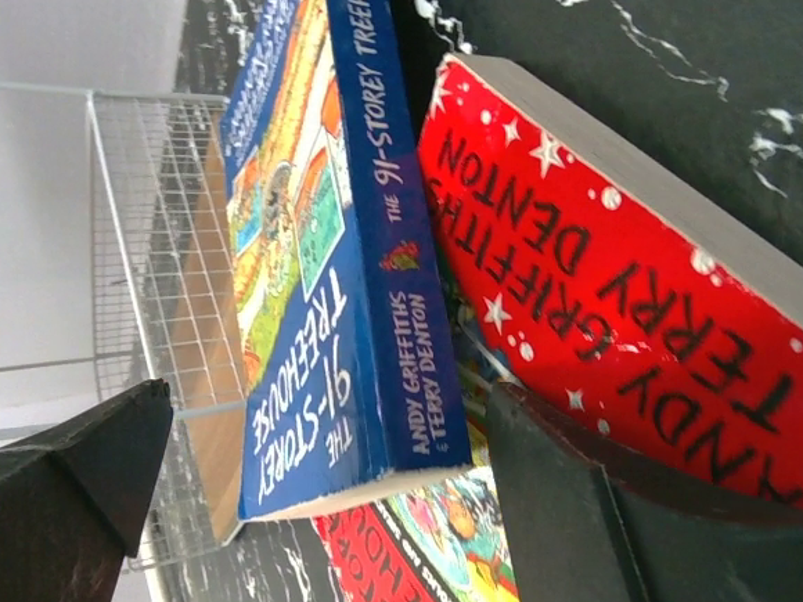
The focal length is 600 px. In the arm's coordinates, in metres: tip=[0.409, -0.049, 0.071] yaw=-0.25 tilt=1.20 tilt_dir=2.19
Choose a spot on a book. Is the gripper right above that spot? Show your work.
Book: pixel (357, 436)
Where the gripper would land: (345, 386)
Offset right in the picture: about 0.010 m
Offset up in the picture: about -0.010 m
Picture right, in the arm's axes = (cos(yaw), sin(yaw)) = (cos(-0.25), sin(-0.25)) = (0.969, -0.247)
Picture up, in the arm's axes = (-sin(yaw), cos(yaw)) = (0.247, 0.969)
Move = offset right * picture right + offset up * picture up = 0.010 * (0.969, -0.247) + (-0.010) * (0.247, 0.969) = (0.007, -0.012) m
Target = tip + move = (0.409, -0.049) + (0.007, -0.012) = (0.416, -0.061) m
Length of the move = sqrt(0.007^2 + (-0.012)^2) = 0.014 m
Lined up (within 0.02 m)? 0.014 < 0.02, so yes
